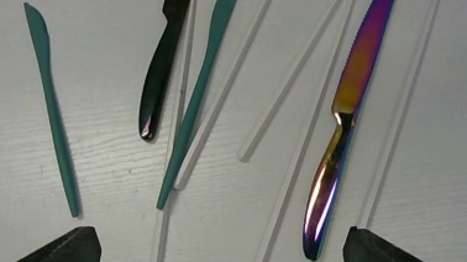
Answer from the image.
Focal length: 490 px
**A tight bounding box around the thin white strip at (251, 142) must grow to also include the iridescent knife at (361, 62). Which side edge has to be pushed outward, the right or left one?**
right

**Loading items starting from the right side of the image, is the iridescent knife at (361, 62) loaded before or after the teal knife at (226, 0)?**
before

